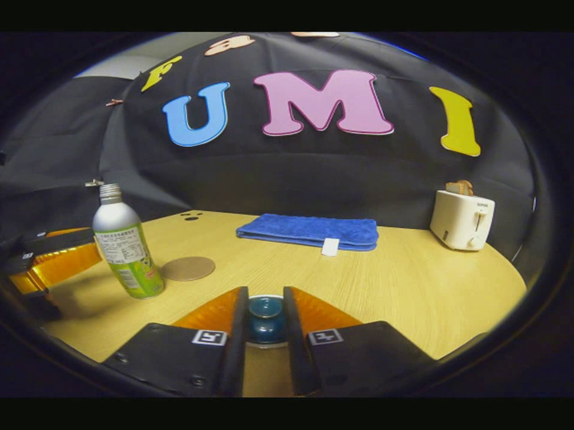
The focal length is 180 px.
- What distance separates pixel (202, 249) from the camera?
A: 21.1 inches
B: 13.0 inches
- B
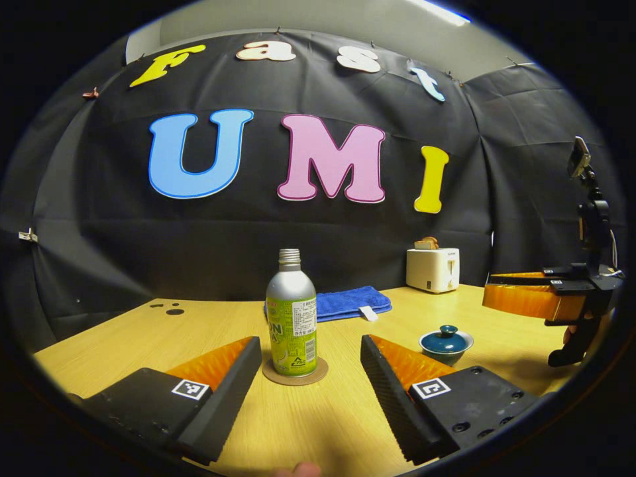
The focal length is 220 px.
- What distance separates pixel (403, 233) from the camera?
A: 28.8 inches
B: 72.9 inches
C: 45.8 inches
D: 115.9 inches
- A
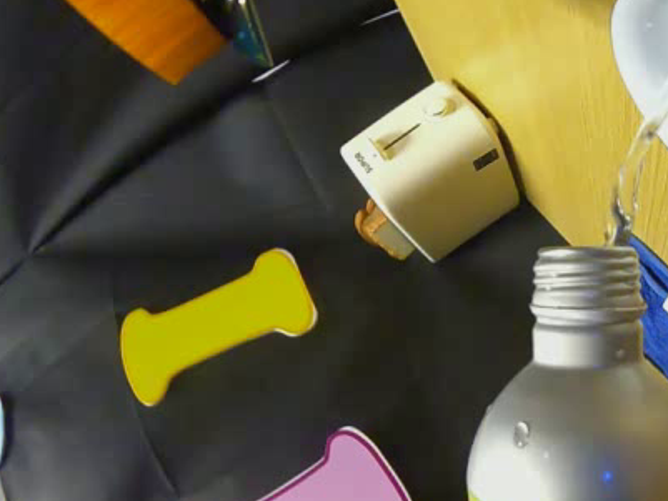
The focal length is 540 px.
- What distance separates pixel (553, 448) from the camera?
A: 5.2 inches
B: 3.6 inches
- B
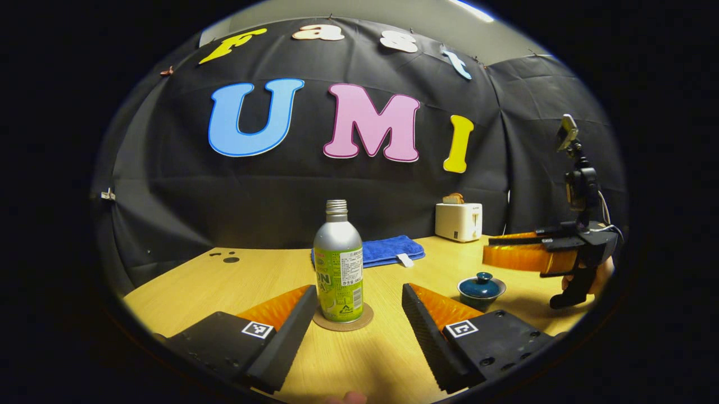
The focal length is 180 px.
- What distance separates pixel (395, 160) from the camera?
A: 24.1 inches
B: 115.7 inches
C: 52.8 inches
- A
